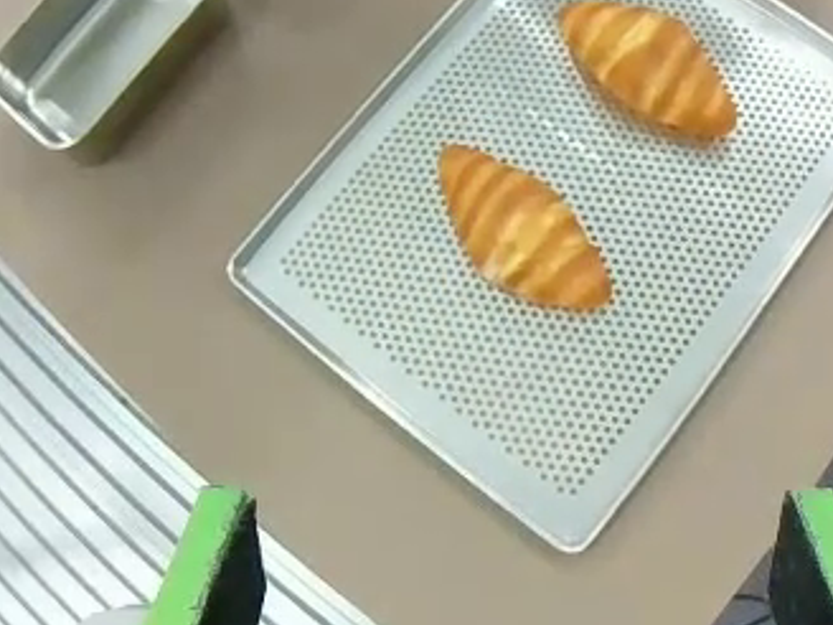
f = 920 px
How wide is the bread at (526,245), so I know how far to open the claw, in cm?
roughly 6.6 cm

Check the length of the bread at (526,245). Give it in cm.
roughly 13.0 cm

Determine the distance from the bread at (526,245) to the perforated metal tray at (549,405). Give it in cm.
roughly 10.5 cm

